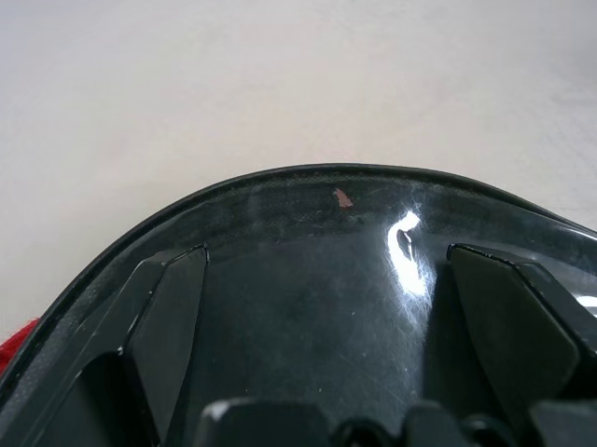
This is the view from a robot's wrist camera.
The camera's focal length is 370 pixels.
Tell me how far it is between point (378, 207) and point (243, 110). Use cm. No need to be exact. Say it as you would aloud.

Nine centimetres

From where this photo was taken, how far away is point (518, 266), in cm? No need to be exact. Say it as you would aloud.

Eight centimetres

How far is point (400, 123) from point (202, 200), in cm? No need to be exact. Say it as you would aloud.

Ten centimetres

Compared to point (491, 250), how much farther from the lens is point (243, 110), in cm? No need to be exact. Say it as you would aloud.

Eight centimetres

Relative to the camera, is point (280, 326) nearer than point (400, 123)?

Yes

